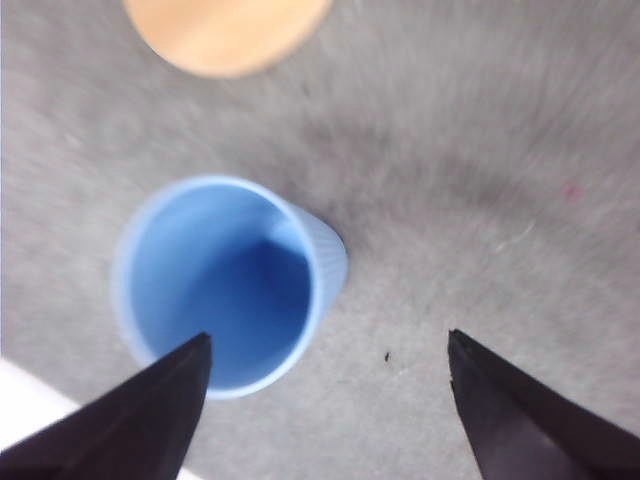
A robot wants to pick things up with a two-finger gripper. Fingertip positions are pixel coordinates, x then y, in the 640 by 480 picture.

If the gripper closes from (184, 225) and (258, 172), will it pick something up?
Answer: No

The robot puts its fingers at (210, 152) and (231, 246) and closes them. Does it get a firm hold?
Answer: Yes

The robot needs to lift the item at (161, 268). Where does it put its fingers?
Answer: [[216, 373], [264, 171]]

